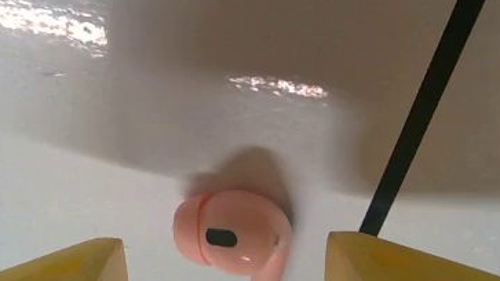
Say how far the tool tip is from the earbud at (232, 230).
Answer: 1.0 cm
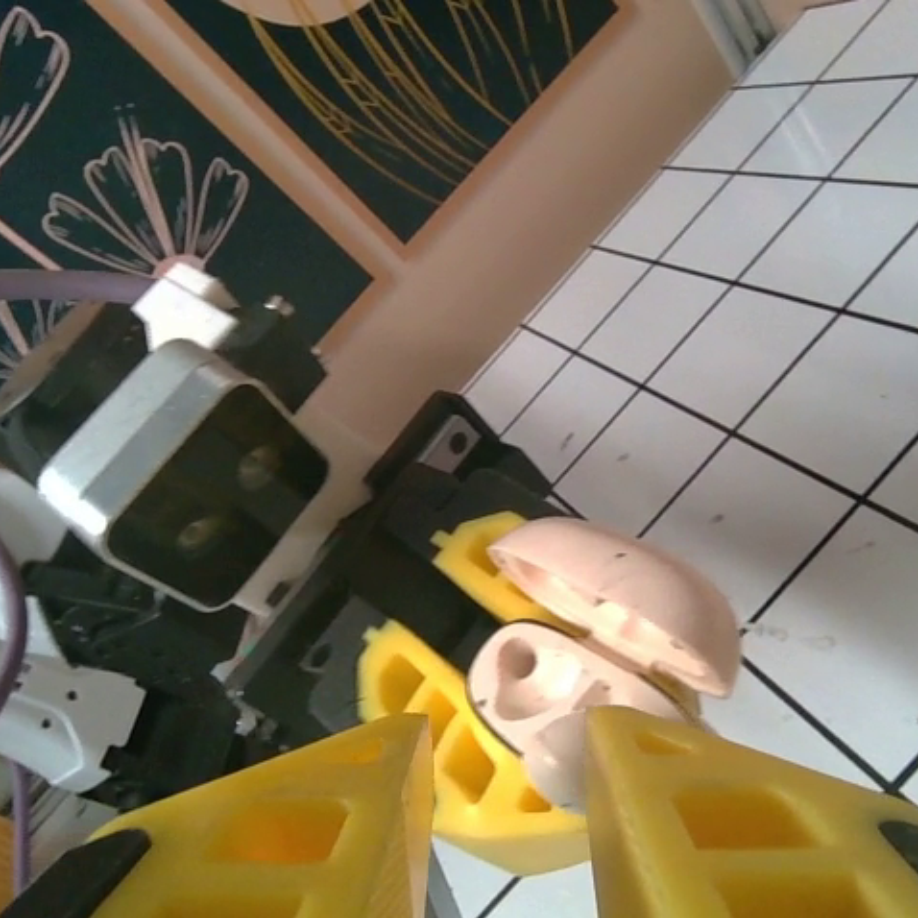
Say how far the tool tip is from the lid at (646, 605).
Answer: 3.2 cm
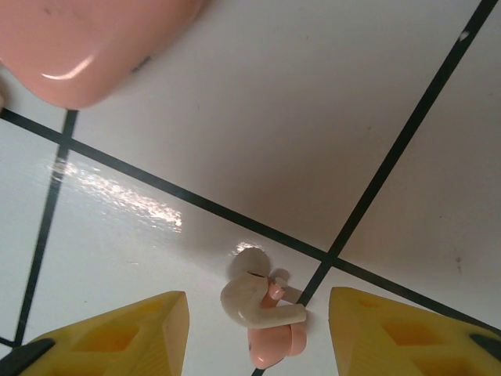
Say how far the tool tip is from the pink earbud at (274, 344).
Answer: 2.6 cm
